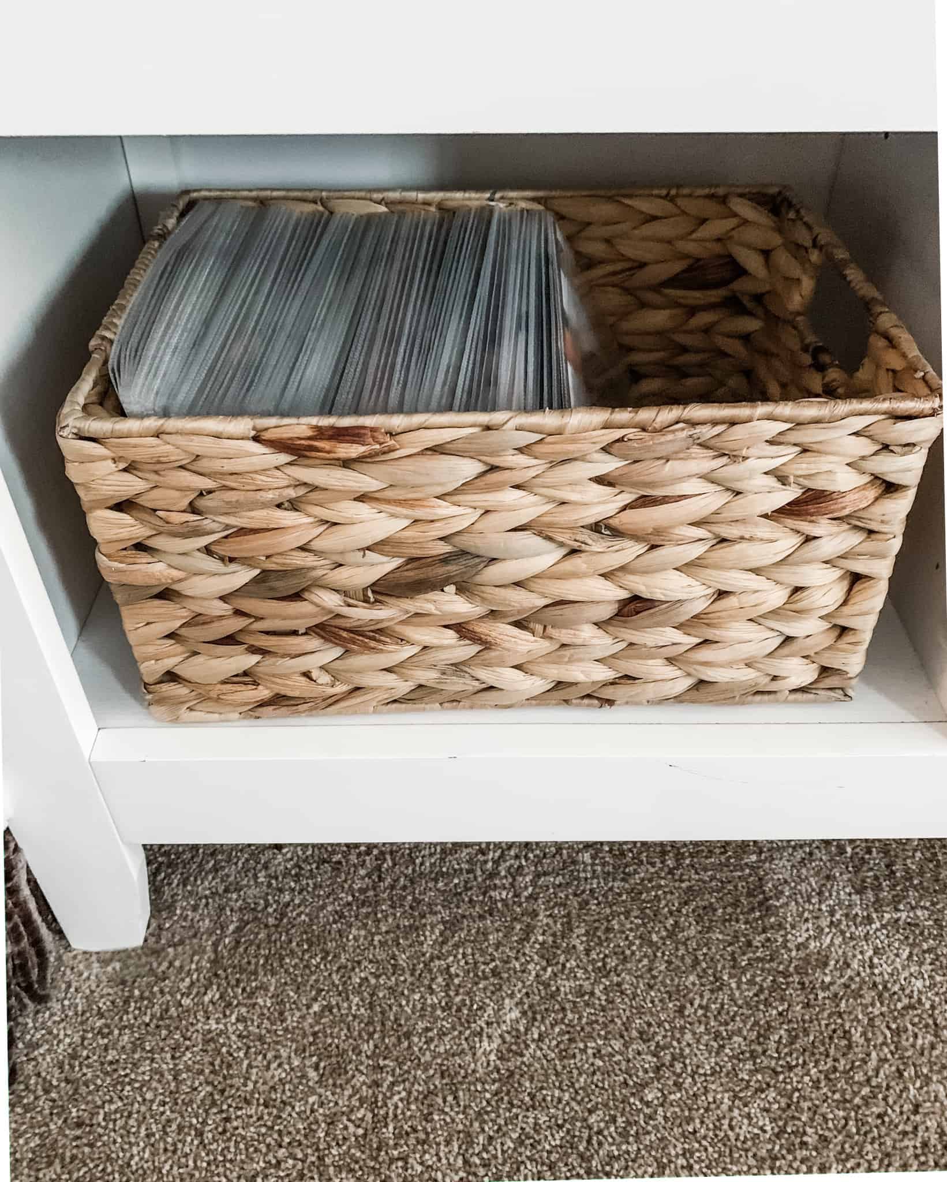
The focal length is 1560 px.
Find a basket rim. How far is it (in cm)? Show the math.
Position in the image: (547, 421)
Endpoints: (92, 344), (908, 338)
Apparent size = √((908 - 92)² + (344 - 338)²) = 816 px
Real size ≈ 36.6 cm
Distance from the camera = focal length · real size / apparent size = 1560 · 36.6 / 816 = 70.0 cm
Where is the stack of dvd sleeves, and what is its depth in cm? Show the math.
Position in the image: (351, 313)
Endpoints: (120, 324), (578, 306)
Apparent size = √((578 - 120)² + (324 - 306)²) = 458 px
Real size ≈ 23.5 cm
Distance from the camera = focal length · real size / apparent size = 1560 · 23.5 / 458 = 80.0 cm
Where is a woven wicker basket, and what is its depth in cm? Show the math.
Position in the image: (531, 501)
Endpoints: (105, 578), (939, 412)
Apparent size = √((939 - 105)² + (578 - 412)²) = 850 px
Real size ≈ 41.0 cm
Distance from the camera = focal length · real size / apparent size = 1560 · 41.0 / 850 = 75.2 cm
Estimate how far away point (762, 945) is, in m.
0.891
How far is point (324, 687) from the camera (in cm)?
78.9
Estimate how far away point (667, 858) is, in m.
0.944
